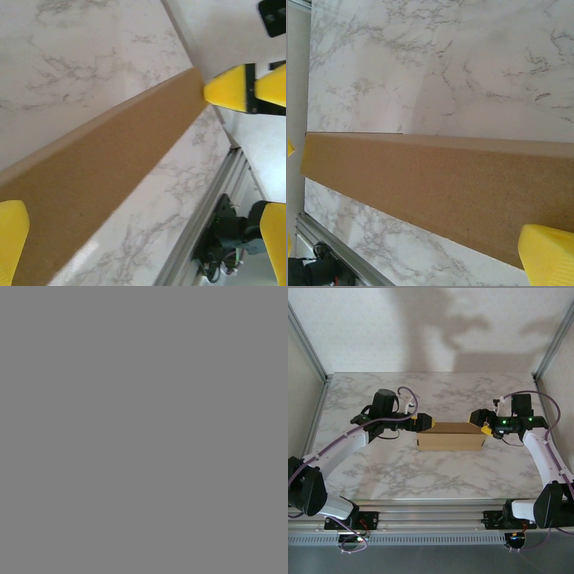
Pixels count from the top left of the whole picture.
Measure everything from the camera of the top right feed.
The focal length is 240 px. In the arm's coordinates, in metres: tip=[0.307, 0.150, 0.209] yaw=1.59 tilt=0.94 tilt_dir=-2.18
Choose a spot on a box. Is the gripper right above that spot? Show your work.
Box: at (451, 184)
Where the gripper would land: (459, 219)
Offset right in the image: about -0.006 m
Offset up in the image: about 0.017 m
Image right, in the arm's axes = (cos(yaw), sin(yaw)) = (cos(1.59), sin(1.59)) = (-0.019, 1.000)
Image up, in the arm's axes = (-sin(yaw), cos(yaw)) = (-1.000, -0.019)
Move = offset right * image right + offset up * image up = -0.006 * (-0.019, 1.000) + 0.017 * (-1.000, -0.019) = (-0.017, -0.006) m
New position = tip + move = (0.307, 0.150) + (-0.017, -0.006) = (0.290, 0.144) m
Distance to move = sqrt((-0.017)^2 + (-0.006)^2) = 0.018 m
Lined up (within 0.02 m)? 0.018 < 0.02, so yes
